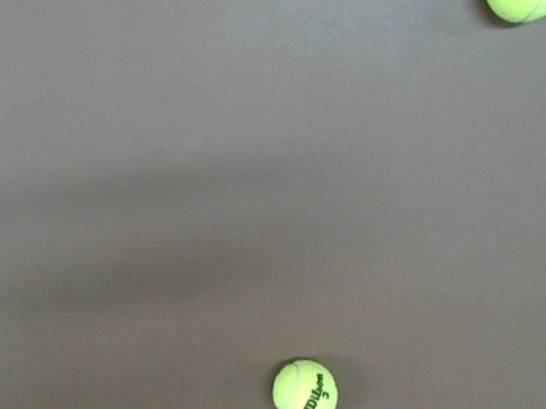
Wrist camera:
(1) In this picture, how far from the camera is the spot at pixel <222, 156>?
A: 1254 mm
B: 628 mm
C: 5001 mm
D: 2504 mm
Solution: B
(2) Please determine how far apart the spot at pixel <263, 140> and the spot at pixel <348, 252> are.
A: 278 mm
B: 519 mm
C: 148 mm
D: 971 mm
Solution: C
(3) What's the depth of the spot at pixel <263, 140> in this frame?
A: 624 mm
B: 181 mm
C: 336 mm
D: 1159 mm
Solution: A
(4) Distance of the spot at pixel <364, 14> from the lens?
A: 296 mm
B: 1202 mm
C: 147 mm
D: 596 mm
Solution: D
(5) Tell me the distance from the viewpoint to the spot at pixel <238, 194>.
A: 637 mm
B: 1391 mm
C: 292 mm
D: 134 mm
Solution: A
